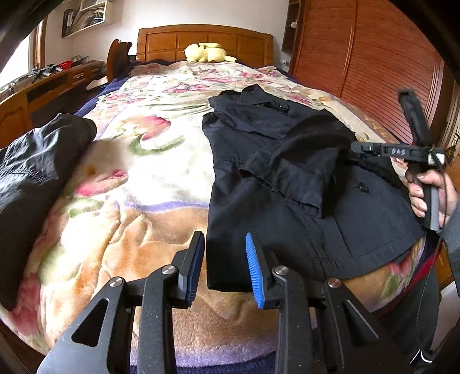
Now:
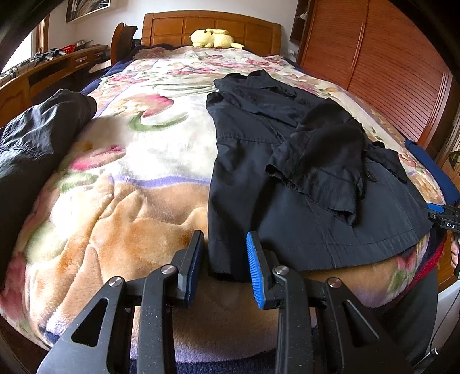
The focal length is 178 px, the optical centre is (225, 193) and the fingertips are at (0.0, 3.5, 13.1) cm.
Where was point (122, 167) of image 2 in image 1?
[126, 193]
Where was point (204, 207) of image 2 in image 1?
[204, 228]
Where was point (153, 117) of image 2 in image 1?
[152, 140]
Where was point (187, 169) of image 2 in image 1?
[186, 193]
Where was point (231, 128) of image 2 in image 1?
[226, 151]
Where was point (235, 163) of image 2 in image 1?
[231, 187]
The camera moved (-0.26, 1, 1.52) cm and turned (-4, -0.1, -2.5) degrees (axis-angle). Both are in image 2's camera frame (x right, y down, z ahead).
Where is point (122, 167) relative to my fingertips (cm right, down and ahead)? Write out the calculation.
In image 1: (126, 193)
Lens distortion: too large to triangulate
Depth ≈ 17.0 cm
Right of the camera ≈ -11.2 cm
Down from the camera ≈ -2.8 cm
From the fingertips = (right, down, depth) − fingertips = (-11.2, -2.8, 17.0) − (0.0, 3.5, 13.1) = (-11.2, -6.3, 3.9) cm
Is that point where the fingertips would close? no
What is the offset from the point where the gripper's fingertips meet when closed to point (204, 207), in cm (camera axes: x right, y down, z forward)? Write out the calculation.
In image 1: (204, 228)
Lens distortion: small
With the camera's turn undone = (204, 228) rotated by (4, 0.1, 2.5) degrees = (203, 214)
Parallax in y = 214 − 207 = 7 px, too small to triangulate
Depth ≈ 14.3 cm
Right of the camera = (x − centre x) × depth ÷ focal length = (204 − 225) × 14.3 ÷ 178 = -1.7 cm
Down from the camera = (y − centre y) × depth ÷ focal length = (207 − 193) × 14.3 ÷ 178 = 1.1 cm
From the fingertips = (right, down, depth) − fingertips = (-1.7, 1.1, 14.3) − (0.0, 3.5, 13.1) = (-1.7, -2.4, 1.2) cm
Is that point where the fingertips would close? no
